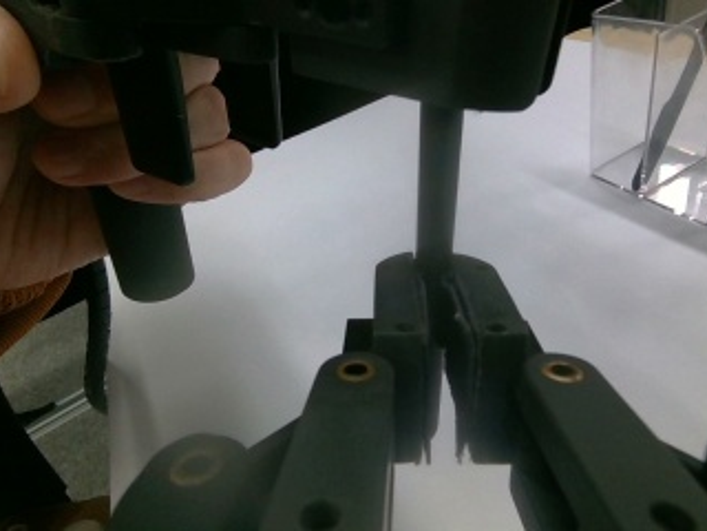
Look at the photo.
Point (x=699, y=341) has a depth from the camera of 7.6 in.
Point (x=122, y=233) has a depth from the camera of 5.8 in.
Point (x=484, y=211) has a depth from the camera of 12.0 in.
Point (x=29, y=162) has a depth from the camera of 5.7 in.
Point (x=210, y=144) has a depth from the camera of 5.4 in.
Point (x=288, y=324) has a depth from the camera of 11.0 in.
